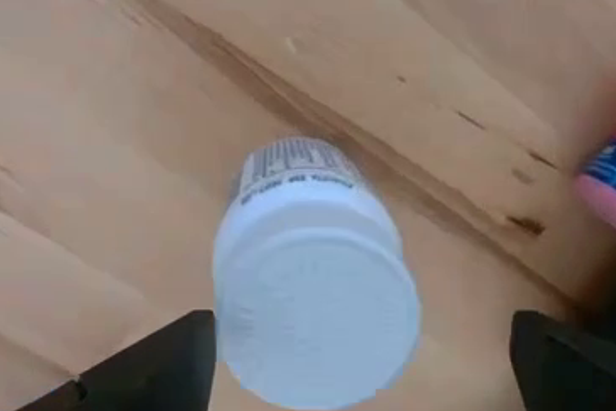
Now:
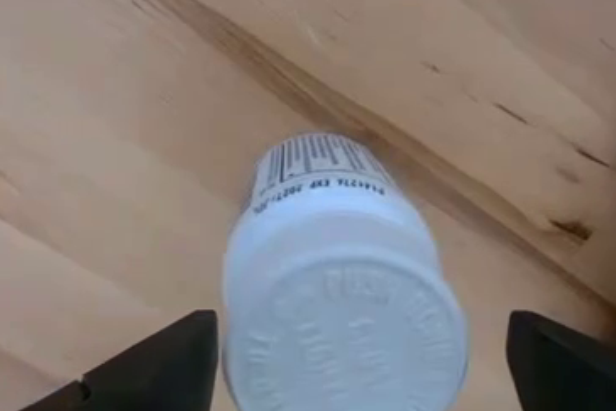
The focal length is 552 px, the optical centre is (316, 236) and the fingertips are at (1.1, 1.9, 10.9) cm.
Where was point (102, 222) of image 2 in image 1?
[101, 218]
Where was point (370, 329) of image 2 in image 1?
[339, 298]
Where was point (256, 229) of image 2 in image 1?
[242, 217]
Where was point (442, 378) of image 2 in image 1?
[399, 338]
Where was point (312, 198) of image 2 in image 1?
[290, 191]
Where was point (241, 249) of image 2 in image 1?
[228, 234]
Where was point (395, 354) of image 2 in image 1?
[359, 319]
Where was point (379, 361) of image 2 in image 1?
[347, 325]
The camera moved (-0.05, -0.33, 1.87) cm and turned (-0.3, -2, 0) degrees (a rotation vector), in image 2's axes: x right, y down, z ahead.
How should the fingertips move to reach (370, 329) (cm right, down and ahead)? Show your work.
Same point in image 1: (339, 298)
Lens distortion: small
With the camera's turn undone = (339, 298) rotated by (0.3, 2, 0) degrees = (358, 295)
Disparity in y = 295 - 329 = -34 px
Pixels from centre = 295 - 236 = 59 px
Depth = (focal length · move down - pixels from centre · move ahead) / disparity = (552 · (-0.33) - 59 · 1.87) / (-34) = (-182.16 - 110.33) / (-34) = -292.49 / (-34) = 8.6 cm
Right of the camera = (x - centre x) · depth / focal length = (370 - 316) · 8.6 / 552 = 0.8 cm
Down from the camera = (y - centre y) · depth / focal length = (329 - 236) · 8.6 / 552 = 1.4 cm
From the fingertips = (right, down, depth) - fingertips = (0.8, 1.4, 8.6) - (1.1, 1.9, 10.9) = (-0.3, -0.5, -2.3) cm
If I closed now, would that point be between the fingertips? maybe
